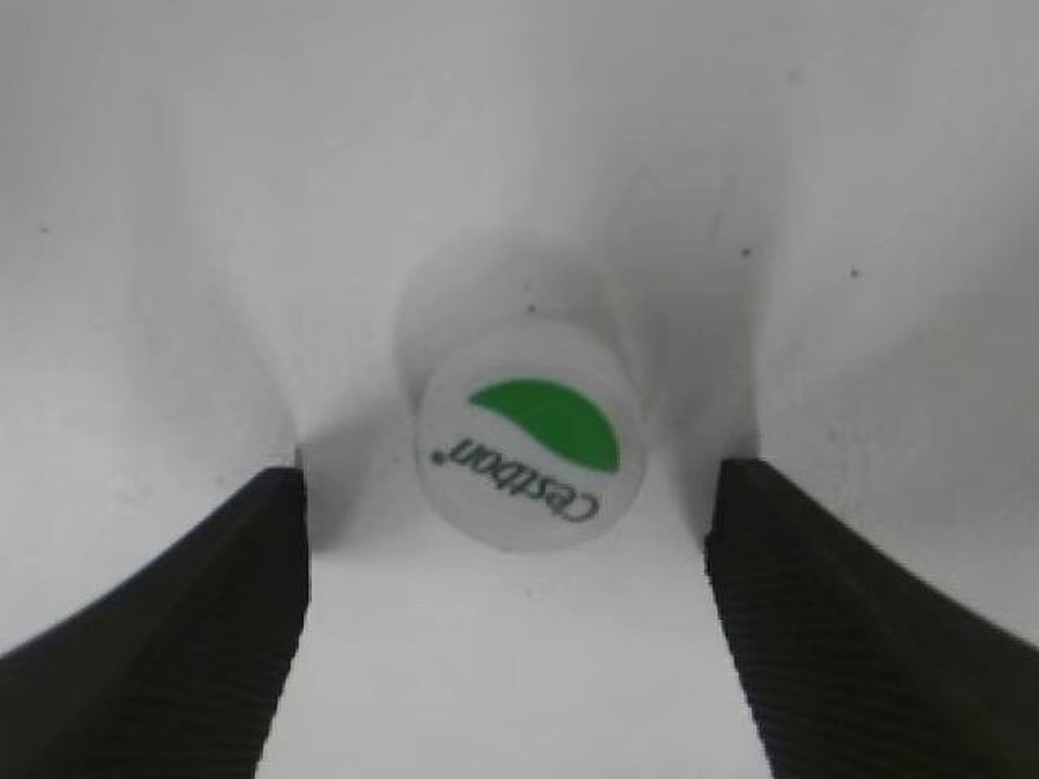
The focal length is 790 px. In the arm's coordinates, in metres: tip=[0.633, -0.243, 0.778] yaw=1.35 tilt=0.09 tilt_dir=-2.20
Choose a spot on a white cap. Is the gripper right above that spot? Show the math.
White cap: at (530, 434)
Spot straight below the gripper: (516, 526)
Offset right in the picture ≈ 0.003 m
Offset up in the picture ≈ 0.027 m
Picture right, in the arm's axes = (cos(yaw), sin(yaw)) = (cos(1.35), sin(1.35)) = (0.219, 0.976)
Picture up, in the arm's axes = (-sin(yaw), cos(yaw)) = (-0.976, 0.219)
Move = offset right * picture right + offset up * picture up = 0.003 * (0.219, 0.976) + 0.027 * (-0.976, 0.219) = (-0.026, 0.009) m
New position = tip + move = (0.633, -0.243) + (-0.026, 0.009) = (0.607, -0.234) m
Distance to move = sqrt((-0.026)^2 + 0.009^2) = 0.028 m
Lined up (within 0.02 m)? 0.028 >= 0.02, so no
